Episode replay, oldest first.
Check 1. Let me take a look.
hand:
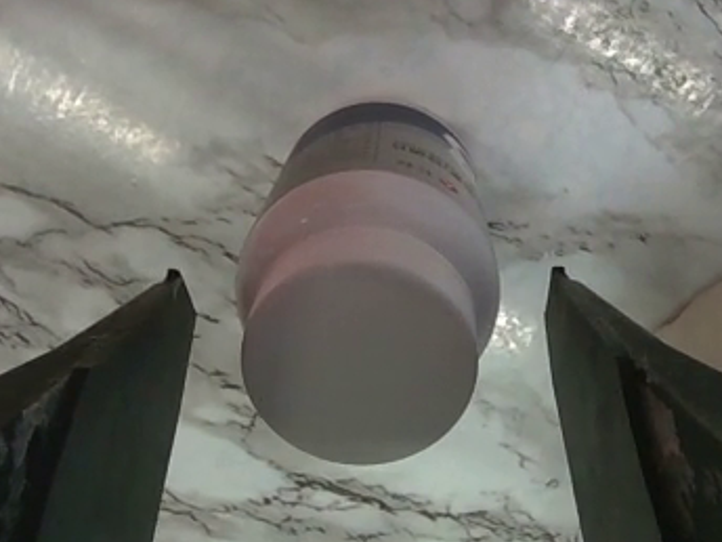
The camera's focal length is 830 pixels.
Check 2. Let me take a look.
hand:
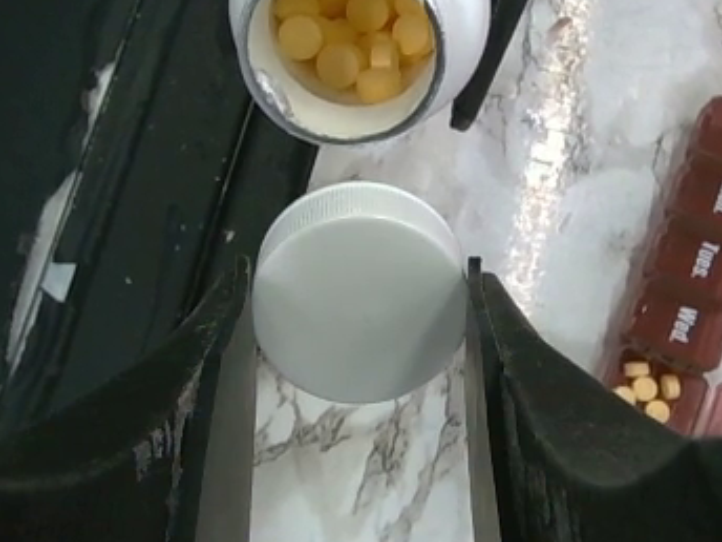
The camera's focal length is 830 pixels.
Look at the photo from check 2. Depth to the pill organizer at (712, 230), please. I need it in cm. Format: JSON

{"estimate_cm": 33.3}

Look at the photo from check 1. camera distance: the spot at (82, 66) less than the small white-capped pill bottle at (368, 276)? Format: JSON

{"estimate": false}

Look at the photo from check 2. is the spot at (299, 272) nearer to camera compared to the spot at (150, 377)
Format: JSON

{"estimate": false}

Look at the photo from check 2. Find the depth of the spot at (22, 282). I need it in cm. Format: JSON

{"estimate_cm": 35.2}

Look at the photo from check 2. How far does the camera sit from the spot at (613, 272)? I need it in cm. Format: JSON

{"estimate_cm": 35.4}

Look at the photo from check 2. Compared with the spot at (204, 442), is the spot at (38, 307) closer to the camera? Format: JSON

{"estimate": false}

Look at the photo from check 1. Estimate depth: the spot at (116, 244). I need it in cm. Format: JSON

{"estimate_cm": 22.5}

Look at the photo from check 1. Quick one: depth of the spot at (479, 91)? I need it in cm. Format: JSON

{"estimate_cm": 20.1}

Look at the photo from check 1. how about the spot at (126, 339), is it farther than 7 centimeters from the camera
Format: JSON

{"estimate": true}

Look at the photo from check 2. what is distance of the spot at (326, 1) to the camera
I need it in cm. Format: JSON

{"estimate_cm": 15.1}

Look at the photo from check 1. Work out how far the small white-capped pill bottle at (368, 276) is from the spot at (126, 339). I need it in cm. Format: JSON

{"estimate_cm": 3.6}

